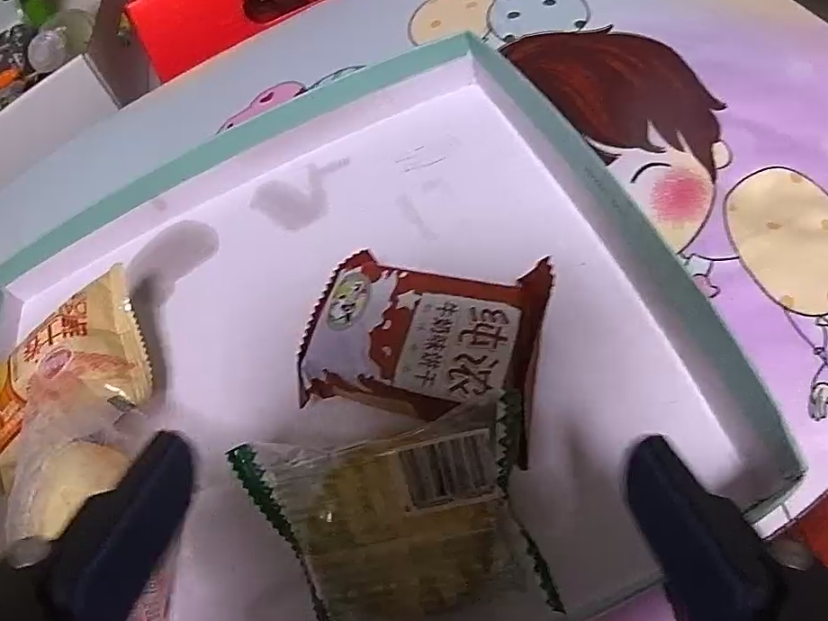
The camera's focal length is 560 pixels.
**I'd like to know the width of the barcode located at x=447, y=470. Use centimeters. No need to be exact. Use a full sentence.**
The real width of the barcode located at x=447, y=470 is roughly 2 cm.

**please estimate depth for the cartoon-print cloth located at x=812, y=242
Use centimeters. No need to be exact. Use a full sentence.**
In this image, the depth of the cartoon-print cloth located at x=812, y=242 is roughly 16 cm.

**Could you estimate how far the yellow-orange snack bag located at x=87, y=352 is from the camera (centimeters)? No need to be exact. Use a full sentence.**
The yellow-orange snack bag located at x=87, y=352 appears at a camera distance of 18 cm.

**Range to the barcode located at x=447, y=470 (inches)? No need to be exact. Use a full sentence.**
The distance from the camera to the barcode located at x=447, y=470 is 5 in.

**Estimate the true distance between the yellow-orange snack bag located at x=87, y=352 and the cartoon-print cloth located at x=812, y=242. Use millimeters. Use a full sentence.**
In the real scene, the yellow-orange snack bag located at x=87, y=352 and the cartoon-print cloth located at x=812, y=242 are separated by 275 mm, point to point.

